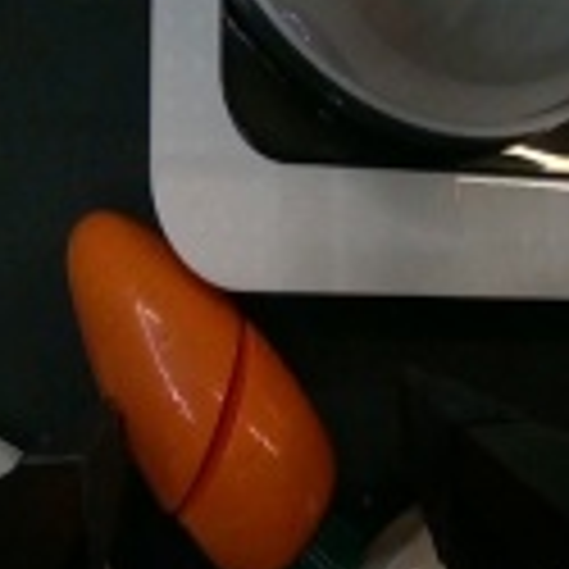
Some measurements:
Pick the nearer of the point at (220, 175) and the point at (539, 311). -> The point at (220, 175)
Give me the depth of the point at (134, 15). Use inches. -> 6.8 inches
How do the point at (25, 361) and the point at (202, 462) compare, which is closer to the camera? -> The point at (202, 462)
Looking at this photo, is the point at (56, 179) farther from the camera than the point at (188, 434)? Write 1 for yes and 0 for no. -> 1
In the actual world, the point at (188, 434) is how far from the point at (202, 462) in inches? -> 0.2 inches
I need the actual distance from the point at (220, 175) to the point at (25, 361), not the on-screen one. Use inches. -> 2.3 inches
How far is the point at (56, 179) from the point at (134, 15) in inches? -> 1.4 inches
